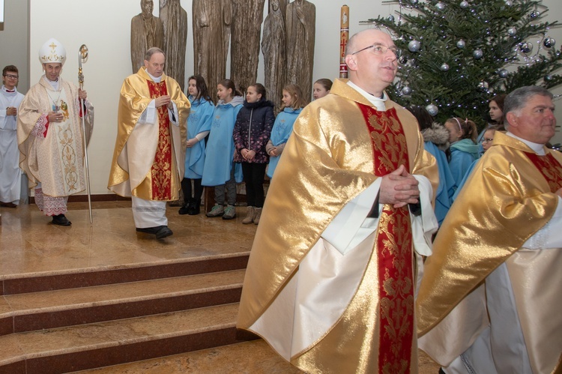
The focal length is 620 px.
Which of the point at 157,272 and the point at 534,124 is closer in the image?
the point at 534,124

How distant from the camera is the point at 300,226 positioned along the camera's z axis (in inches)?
111

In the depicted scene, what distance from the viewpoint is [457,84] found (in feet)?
24.0

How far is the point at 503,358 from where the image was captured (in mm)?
3326

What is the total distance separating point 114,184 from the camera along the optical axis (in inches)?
233

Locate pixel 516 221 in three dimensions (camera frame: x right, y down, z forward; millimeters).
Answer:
(1204, 176, 3143)

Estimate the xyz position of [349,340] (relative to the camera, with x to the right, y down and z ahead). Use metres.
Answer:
(0.31, 0.70, 2.79)

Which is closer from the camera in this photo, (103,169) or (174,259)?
(174,259)

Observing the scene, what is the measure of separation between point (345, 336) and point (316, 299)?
217 mm

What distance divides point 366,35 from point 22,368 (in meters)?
2.80

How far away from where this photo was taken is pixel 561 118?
918 cm

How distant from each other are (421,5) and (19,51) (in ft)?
18.0

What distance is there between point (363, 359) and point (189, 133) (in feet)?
17.2

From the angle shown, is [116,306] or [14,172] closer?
[116,306]

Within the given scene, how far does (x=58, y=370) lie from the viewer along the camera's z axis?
12.6ft

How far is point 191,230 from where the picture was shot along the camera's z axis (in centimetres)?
650

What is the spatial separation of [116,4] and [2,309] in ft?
18.8

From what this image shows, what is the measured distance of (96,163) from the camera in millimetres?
8859

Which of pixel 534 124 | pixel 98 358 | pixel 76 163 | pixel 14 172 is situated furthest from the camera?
pixel 14 172

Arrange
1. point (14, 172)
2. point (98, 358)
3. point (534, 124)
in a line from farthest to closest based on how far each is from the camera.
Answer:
point (14, 172) → point (98, 358) → point (534, 124)

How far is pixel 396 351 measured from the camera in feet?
9.48

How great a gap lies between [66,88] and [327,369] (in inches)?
202

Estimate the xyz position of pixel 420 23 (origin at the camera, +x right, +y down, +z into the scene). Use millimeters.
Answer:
(1677, -1970, 7422)
